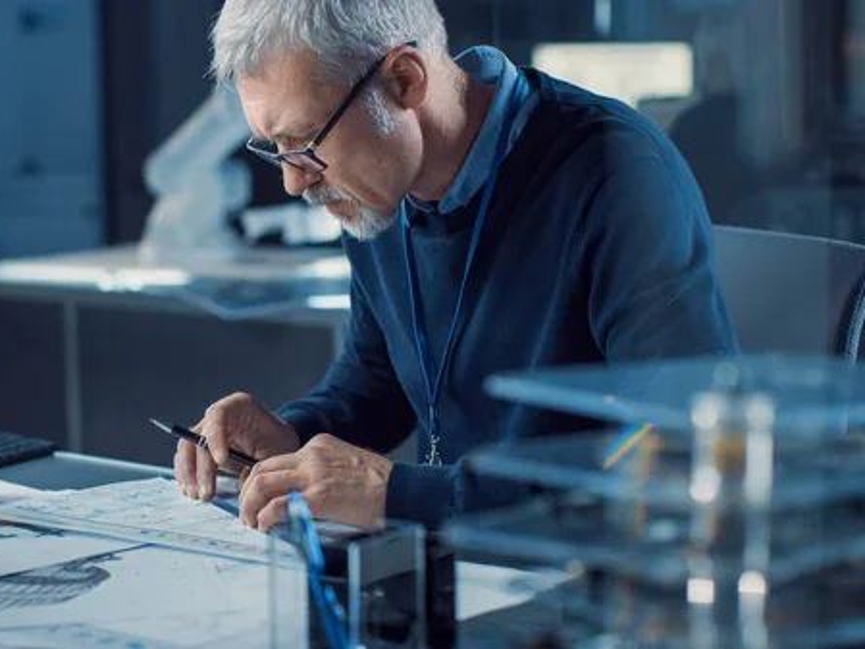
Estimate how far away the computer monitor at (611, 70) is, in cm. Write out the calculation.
Edges: (531, 64), (693, 64)
Physical span ~ 31.3 cm
Span in pixels = 693 - 531 = 162 px
Focal length ~ 2490 px
Distance from the camera = focal length * physical span / span in pixels = 2490 * 31.3 / 162 = 481.1 cm
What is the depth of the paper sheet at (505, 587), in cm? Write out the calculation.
Edges: (455, 576), (569, 576)
Physical span ~ 8.9 cm
Span in pixels = 569 - 455 = 114 px
Distance from the camera = focal length * physical span / span in pixels = 2490 * 8.9 / 114 = 194.4 cm
